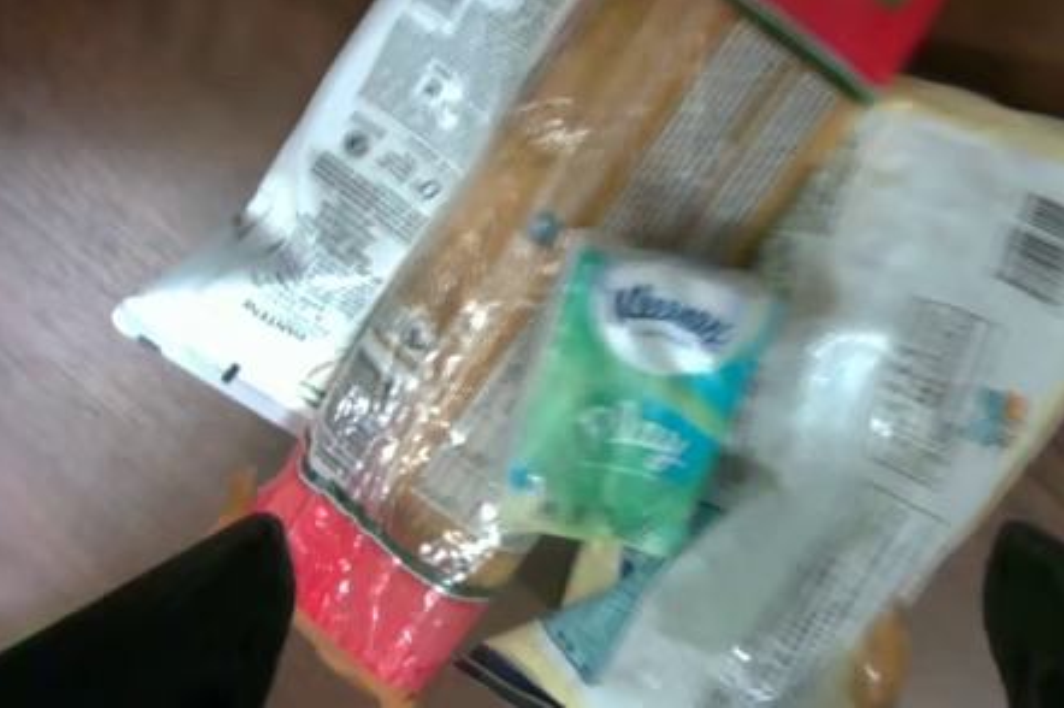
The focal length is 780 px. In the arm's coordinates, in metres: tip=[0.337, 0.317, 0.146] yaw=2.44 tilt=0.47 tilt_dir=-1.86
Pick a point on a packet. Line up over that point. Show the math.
Packet: pixel (660, 323)
Spot straight below the gripper: (716, 416)
Offset right in the image ≈ -0.013 m
Offset up in the image ≈ 0.023 m
Image right, in the arm's axes = (cos(yaw), sin(yaw)) = (cos(2.44), sin(2.44)) = (-0.764, 0.645)
Image up, in the arm's axes = (-sin(yaw), cos(yaw)) = (-0.645, -0.764)
Move = offset right × image right + offset up × image up = -0.013 × (-0.764, 0.645) + 0.023 × (-0.645, -0.764) = (-0.005, -0.026) m
Goal = tip + move = (0.337, 0.317) + (-0.005, -0.026) = (0.332, 0.291) m
Distance to move = √((-0.005)² + (-0.026)²) = 0.026 m
Lined up to begin with (within 0.02 m)? 0.026 ≥ 0.02, so no
